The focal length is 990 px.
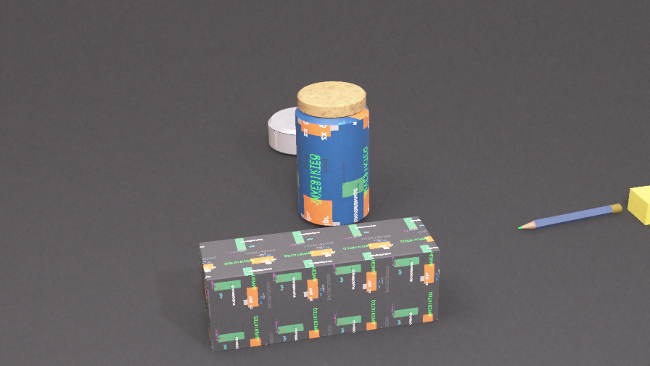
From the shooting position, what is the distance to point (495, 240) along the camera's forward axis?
1.004 metres

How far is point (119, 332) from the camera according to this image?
87.2 cm

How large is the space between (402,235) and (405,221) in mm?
26

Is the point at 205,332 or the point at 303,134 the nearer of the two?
the point at 205,332

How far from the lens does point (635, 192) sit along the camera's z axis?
103.6cm

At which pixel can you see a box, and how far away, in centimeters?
[318, 282], 83.3 centimeters

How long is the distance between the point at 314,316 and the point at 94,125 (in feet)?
1.893

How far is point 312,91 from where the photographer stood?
3.308 ft

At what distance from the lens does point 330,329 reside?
2.808 ft

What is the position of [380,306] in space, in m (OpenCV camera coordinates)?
(0.048, 0.107, 0.857)

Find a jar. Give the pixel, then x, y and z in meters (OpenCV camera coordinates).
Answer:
[332, 153], at (0.008, -0.030, 0.991)

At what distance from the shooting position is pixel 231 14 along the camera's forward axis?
1.752m

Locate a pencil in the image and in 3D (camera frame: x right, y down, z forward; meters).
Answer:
(573,217), at (0.259, 0.036, 1.030)

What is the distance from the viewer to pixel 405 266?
33.24 inches

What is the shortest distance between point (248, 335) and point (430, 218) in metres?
0.288

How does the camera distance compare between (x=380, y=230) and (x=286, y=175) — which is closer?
(x=380, y=230)

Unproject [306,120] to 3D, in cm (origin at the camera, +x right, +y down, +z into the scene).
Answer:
(-1.9, -6.2, 98.7)

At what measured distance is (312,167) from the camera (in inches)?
39.56

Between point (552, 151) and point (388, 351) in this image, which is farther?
point (552, 151)

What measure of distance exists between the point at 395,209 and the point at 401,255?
23.4cm
